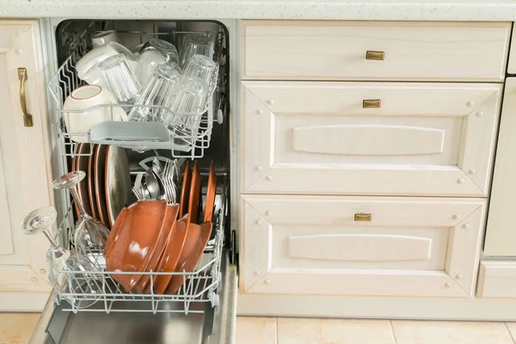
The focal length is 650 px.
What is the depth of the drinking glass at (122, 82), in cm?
155.6
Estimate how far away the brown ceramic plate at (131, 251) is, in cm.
146.1
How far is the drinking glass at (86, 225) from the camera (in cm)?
154.8
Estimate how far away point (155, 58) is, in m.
1.668
